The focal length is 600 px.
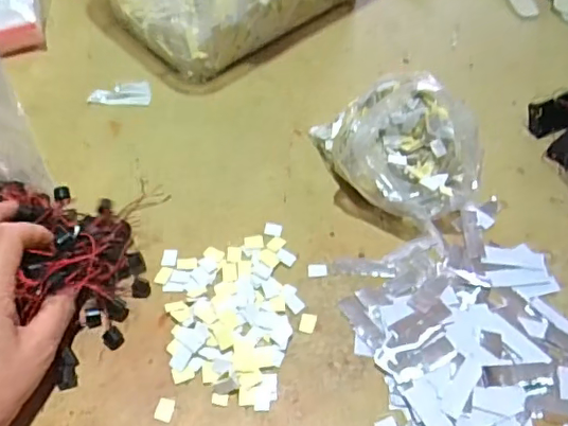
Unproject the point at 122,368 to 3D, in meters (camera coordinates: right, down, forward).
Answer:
(-0.106, 0.102, 0.391)

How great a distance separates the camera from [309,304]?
16.84 inches

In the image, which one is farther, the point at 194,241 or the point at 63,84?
the point at 63,84

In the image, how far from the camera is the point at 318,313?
0.424m

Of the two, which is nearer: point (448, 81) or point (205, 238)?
point (205, 238)

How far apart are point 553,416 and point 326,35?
40.8cm

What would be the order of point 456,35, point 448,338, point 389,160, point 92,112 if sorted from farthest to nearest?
point 456,35, point 92,112, point 389,160, point 448,338

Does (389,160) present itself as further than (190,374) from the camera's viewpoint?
Yes

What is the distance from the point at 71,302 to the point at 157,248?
0.078m

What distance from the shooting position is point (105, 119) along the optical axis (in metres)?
0.533

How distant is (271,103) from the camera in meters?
0.555

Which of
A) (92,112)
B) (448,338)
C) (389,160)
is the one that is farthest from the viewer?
(92,112)

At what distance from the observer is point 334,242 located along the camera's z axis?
1.515 ft

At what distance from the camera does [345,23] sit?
62.1 centimetres

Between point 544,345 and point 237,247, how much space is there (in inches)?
8.95

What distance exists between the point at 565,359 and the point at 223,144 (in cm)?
31.2

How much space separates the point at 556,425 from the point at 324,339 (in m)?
0.157

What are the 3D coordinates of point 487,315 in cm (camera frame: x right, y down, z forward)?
(14.5, 7.3, 42.5)

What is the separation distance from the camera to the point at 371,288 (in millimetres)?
436

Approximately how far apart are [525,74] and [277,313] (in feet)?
1.192

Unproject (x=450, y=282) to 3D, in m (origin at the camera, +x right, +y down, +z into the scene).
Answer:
(0.123, 0.051, 0.441)

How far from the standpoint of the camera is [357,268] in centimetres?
44.7

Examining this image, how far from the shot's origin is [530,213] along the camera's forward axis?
0.488 meters
